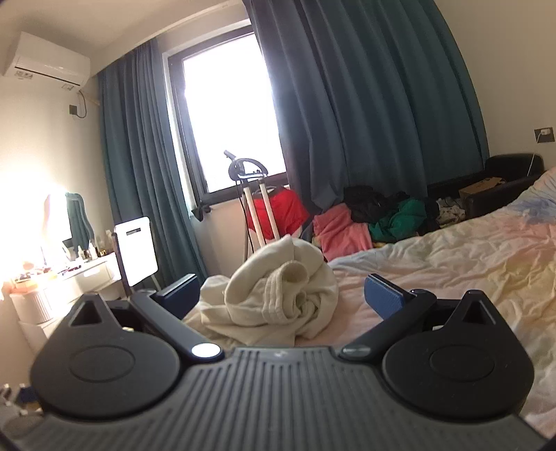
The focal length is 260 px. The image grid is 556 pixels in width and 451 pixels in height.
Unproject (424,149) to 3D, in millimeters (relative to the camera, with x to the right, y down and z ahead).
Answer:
(991, -473, 1582)

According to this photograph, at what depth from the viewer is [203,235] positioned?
1920 millimetres

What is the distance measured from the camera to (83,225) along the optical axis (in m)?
1.476

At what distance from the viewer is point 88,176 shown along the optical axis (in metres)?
1.641

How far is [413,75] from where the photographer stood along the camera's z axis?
1.497 m

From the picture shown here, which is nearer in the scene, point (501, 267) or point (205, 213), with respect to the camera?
point (501, 267)

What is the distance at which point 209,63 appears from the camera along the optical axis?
1833mm

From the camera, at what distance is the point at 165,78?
1769 mm

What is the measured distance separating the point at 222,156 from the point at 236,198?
361 millimetres

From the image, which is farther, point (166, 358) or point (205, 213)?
point (205, 213)

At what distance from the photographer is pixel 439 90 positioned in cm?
148.9

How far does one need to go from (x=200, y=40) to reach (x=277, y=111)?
104.1cm

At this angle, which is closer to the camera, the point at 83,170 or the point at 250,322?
the point at 250,322

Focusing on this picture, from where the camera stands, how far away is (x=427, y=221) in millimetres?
1167

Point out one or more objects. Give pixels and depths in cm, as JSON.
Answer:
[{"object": "ribbed cuff", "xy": [275, 301], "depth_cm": 44.4}]

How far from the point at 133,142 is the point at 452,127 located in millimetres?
2483

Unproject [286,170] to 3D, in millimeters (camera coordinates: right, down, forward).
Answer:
(20, -301, 1694)

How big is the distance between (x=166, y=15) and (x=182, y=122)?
98.5cm
